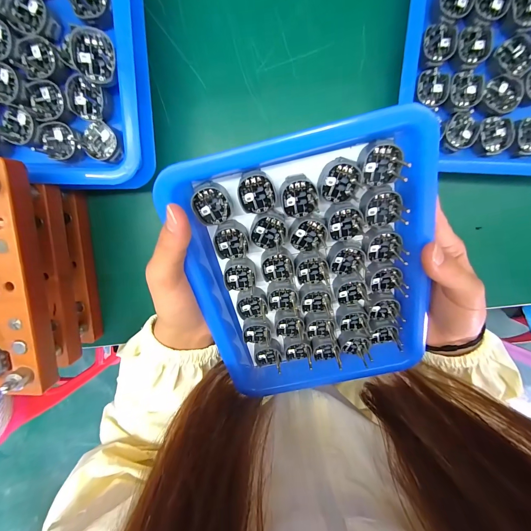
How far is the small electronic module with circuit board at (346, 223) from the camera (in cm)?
19.6
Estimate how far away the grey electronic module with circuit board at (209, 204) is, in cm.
18.8
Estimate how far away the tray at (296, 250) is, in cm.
21.7
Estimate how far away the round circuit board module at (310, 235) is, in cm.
19.9
